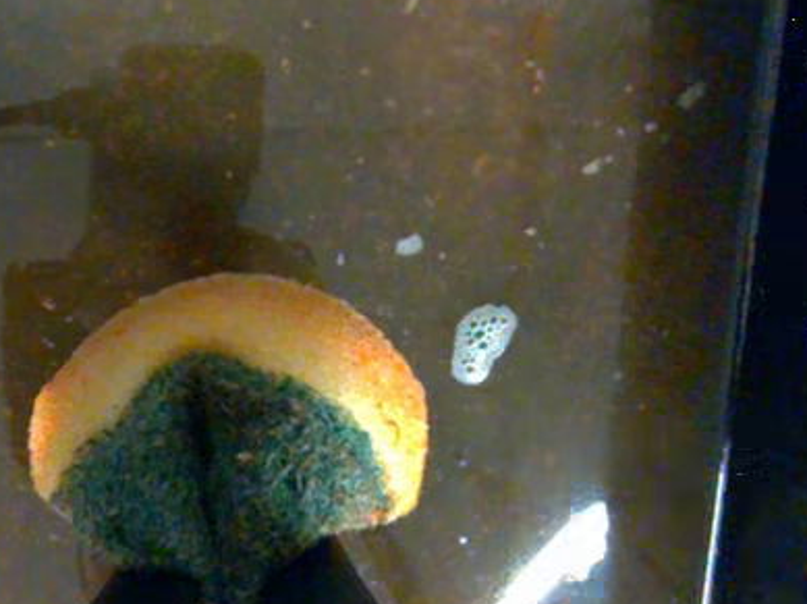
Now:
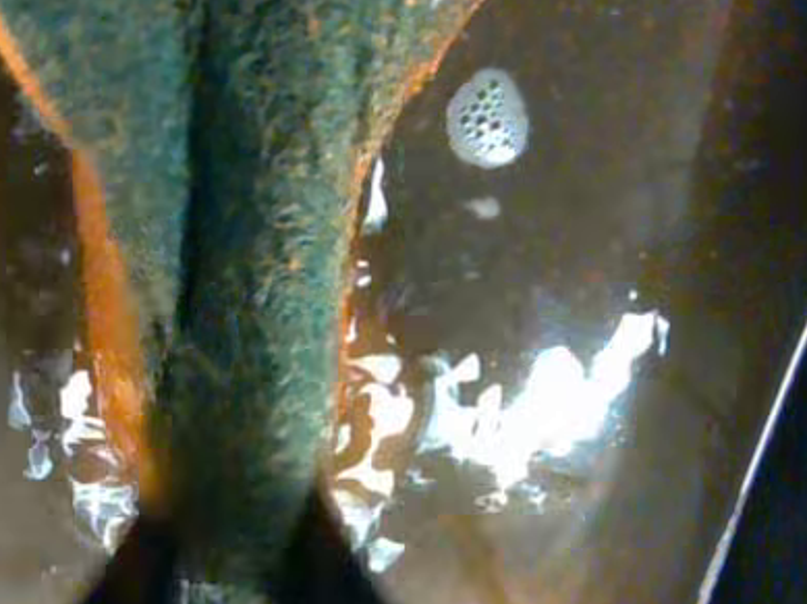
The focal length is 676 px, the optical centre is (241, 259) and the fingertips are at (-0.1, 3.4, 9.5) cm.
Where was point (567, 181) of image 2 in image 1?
[534, 388]
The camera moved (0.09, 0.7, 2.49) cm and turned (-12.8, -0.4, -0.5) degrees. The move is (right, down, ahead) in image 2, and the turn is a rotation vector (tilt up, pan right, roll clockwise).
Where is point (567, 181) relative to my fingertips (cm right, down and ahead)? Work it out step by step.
In image 1: (534, 388)
Lens distortion: small
Without the rotation = (534, 388) rotated by (12.8, 0.4, 0.5) degrees = (534, 238)
Shift in y = 238 - 181 = 57 px
Pixels from centre = 238 - 259 = -21 px
Depth = (focal length · move down - pixels from centre · move ahead) / shift = (676 · 0.7 - (-21) · 2.49) / 57 = (473.2 - (-52.29)) / 57 = 525.49 / 57 = 9.2 cm
Right of the camera = (x - centre x) · depth / focal length = (567 - 241) · 9.2 / 676 = 4.4 cm
Down from the camera = (y - centre y) · depth / focal length = (181 - 259) · 9.2 / 676 = -1.1 cm
From the fingertips = (right, down, depth) - fingertips = (4.4, -1.1, 9.2) - (-0.1, 3.4, 9.5) = (4.5, -4.5, -0.3) cm
Would closing now pinch that exact spot? no
